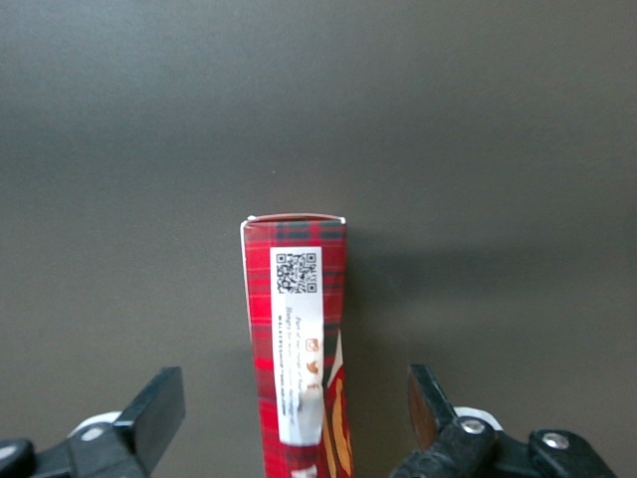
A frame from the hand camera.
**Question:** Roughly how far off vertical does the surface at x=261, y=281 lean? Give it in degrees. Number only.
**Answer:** 62

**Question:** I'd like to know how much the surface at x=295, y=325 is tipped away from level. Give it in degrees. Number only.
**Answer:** 5

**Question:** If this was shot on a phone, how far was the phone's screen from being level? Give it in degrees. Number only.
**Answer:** 1

